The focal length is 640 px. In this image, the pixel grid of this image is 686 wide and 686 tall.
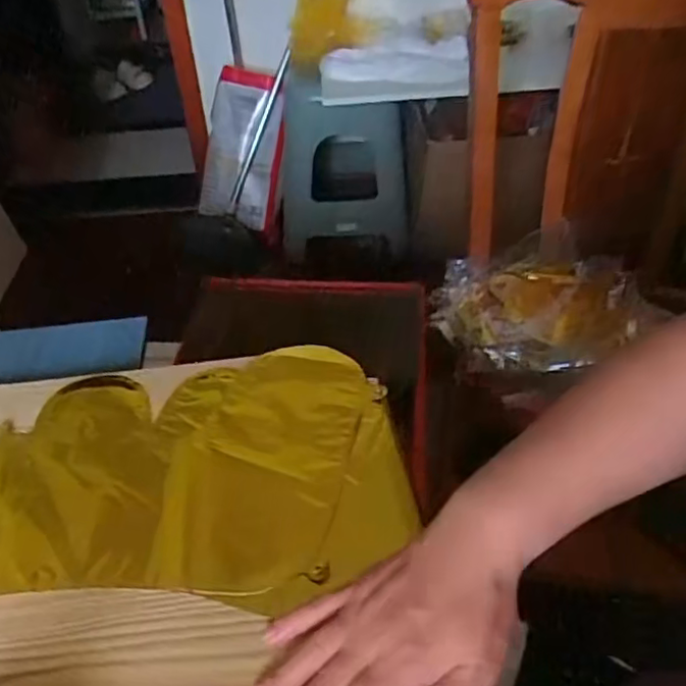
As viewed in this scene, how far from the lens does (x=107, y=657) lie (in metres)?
0.374

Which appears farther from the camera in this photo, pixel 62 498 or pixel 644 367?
pixel 62 498

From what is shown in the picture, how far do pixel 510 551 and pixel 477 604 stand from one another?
34mm

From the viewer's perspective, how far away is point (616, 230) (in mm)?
1041

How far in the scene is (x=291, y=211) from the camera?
2.058 meters

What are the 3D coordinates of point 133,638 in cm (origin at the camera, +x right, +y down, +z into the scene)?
(-12.9, 17.9, 38.3)

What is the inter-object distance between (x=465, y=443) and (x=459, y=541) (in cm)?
50.1

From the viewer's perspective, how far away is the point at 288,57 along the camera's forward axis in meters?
1.914

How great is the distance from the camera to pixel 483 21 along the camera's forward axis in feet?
3.196

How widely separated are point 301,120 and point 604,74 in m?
0.951

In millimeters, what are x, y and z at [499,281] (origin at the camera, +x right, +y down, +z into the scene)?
(225, -91, 968)

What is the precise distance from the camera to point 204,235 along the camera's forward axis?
2.067 meters

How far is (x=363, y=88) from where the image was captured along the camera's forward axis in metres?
1.707

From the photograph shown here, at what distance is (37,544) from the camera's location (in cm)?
42.6

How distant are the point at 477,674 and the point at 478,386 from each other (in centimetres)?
52.6

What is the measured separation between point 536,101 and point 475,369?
1.230 meters

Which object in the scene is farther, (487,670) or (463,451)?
(463,451)

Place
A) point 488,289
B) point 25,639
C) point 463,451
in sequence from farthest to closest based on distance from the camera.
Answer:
point 488,289 > point 463,451 > point 25,639

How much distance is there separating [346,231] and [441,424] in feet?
4.571

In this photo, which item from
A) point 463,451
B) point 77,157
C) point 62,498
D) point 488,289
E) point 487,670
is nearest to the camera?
point 487,670

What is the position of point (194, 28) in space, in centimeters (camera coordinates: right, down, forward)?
(-45.8, -96.2, 191.9)

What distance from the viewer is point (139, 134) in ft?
6.368
